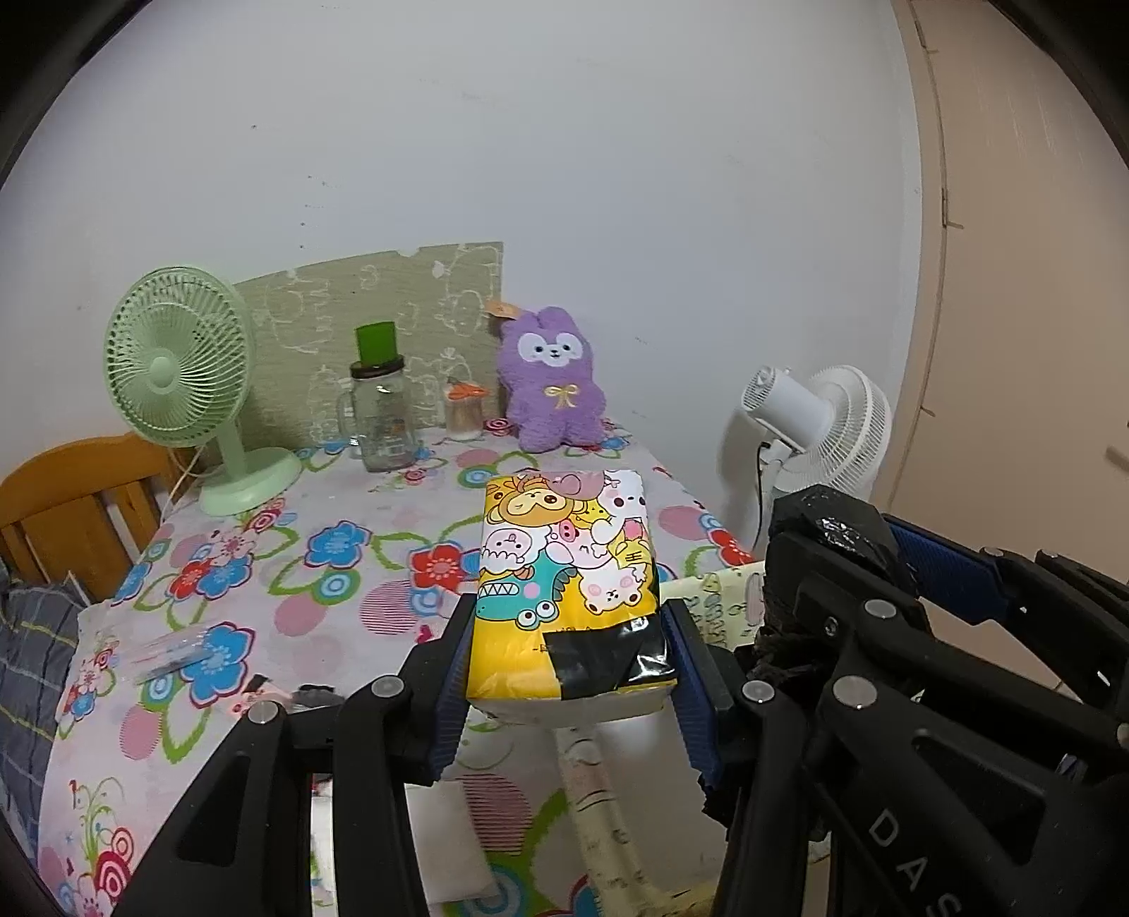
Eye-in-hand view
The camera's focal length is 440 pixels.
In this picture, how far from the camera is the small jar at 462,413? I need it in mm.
The z-distance from the camera to the small jar at 462,413 is 592 mm.

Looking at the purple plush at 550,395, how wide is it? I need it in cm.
Measured across, the purple plush at 550,395 comes to 12.0 cm.

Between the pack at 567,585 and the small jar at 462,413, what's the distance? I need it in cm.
The small jar at 462,413 lies at a distance from the pack at 567,585 of about 52.1 cm.

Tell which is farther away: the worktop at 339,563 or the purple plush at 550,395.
As for the worktop at 339,563 and the purple plush at 550,395, the farther away is the purple plush.

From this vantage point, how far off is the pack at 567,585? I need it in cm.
The z-distance from the camera to the pack at 567,585 is 11.2 cm.

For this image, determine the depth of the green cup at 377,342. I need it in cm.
The green cup at 377,342 appears at a camera distance of 46.6 cm.

